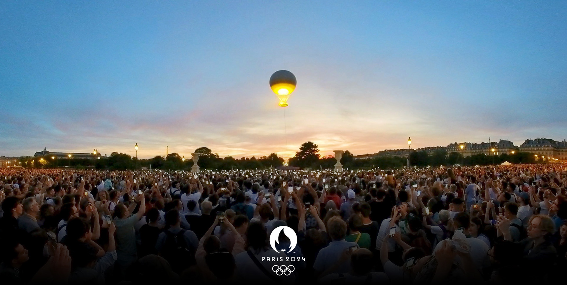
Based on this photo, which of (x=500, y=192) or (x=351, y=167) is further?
(x=351, y=167)

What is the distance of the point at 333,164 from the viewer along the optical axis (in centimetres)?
7038

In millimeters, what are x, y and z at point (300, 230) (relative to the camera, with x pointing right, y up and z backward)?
(268, -1366, -5066)

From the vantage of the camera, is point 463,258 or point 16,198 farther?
point 16,198

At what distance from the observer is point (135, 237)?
5.33 m

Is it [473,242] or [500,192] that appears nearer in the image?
[473,242]

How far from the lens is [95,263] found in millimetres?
3768

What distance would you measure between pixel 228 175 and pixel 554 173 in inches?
834

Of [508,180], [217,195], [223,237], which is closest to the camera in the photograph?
[223,237]

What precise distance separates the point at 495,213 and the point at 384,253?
12.8 feet

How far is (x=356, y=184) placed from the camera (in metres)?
9.25

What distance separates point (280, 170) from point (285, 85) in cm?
2498

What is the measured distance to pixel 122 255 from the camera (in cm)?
507

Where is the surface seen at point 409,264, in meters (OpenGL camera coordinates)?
(1.25, -1.20, -3.22)

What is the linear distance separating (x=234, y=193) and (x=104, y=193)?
3.23 meters

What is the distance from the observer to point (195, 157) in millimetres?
33906

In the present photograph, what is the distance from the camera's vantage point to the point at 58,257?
10.0 feet

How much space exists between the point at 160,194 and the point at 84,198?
121 inches

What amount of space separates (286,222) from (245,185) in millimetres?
5864

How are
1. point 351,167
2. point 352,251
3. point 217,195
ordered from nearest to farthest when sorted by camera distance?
1. point 352,251
2. point 217,195
3. point 351,167

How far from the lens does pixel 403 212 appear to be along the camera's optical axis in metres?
4.62

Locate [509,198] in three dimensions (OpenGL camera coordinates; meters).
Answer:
(5.30, -1.31, -7.64)

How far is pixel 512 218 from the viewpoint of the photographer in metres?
5.18
